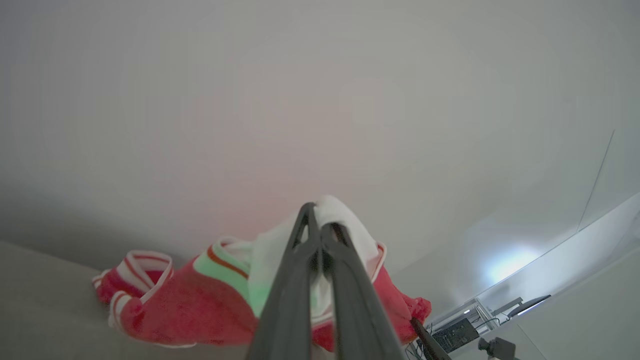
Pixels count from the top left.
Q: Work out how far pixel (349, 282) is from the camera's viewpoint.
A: Maybe 6.5 centimetres.
